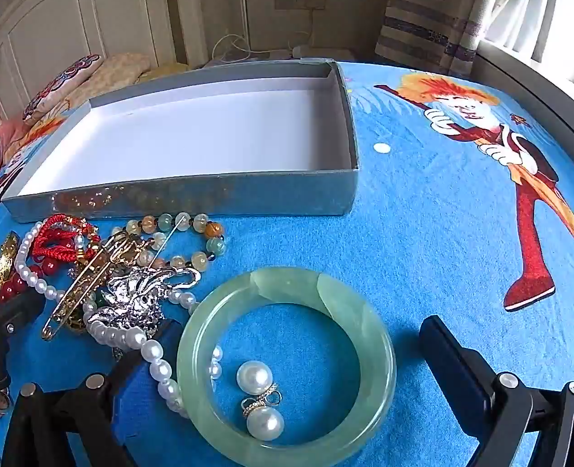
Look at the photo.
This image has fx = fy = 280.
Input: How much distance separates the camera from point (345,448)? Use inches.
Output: Approximately 2.7 inches.
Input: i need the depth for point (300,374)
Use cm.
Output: Roughly 9.9 centimetres from the viewpoint.
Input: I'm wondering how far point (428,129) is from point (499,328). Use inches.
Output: Estimated: 6.8 inches.
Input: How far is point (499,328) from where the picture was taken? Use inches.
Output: About 4.0 inches from the camera.
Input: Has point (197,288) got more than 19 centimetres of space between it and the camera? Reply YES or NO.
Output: NO
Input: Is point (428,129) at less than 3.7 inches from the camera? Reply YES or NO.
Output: NO
